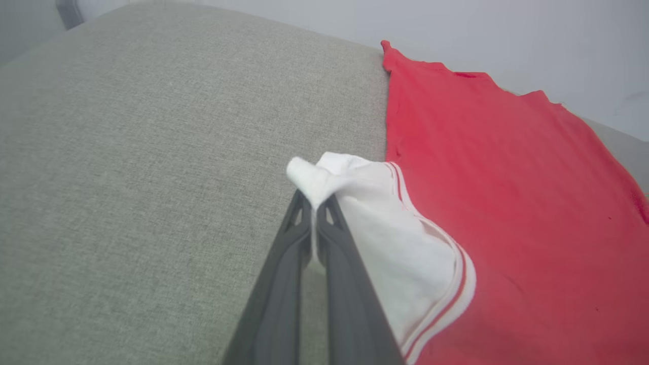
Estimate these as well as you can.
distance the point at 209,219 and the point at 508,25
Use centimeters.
69.6
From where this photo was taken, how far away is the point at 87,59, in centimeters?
25.0
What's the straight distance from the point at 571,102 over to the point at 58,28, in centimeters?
135.2
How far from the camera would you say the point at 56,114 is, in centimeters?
19.7
